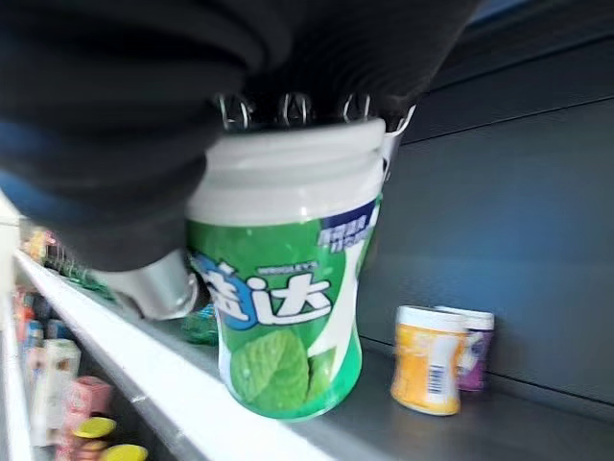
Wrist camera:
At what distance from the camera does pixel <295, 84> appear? About 0.070 meters.
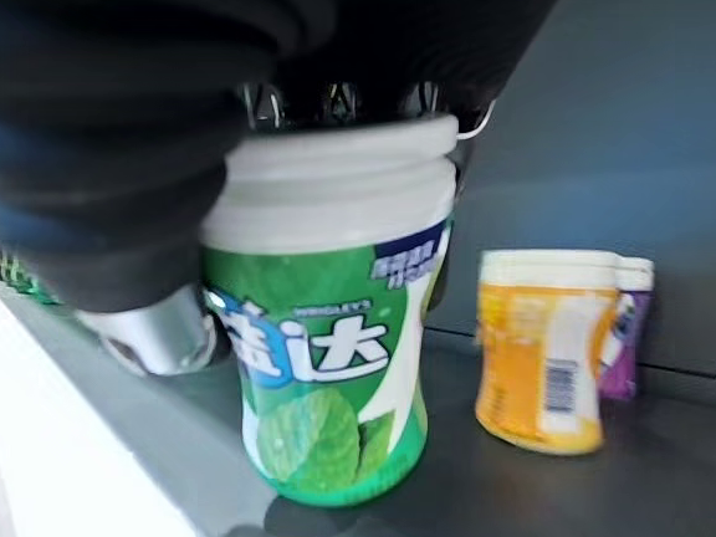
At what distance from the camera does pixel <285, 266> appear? About 0.074 meters.
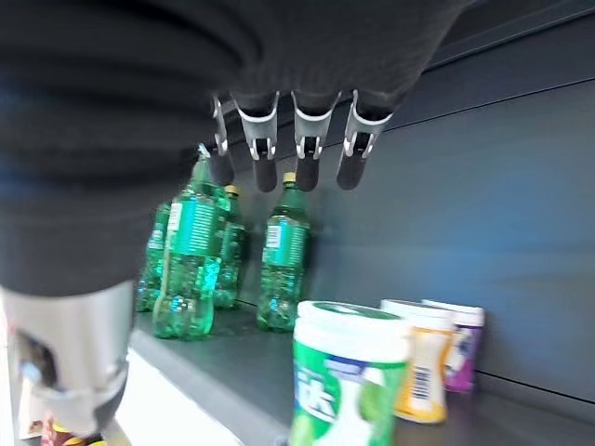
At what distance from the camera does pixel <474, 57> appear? About 0.365 meters.
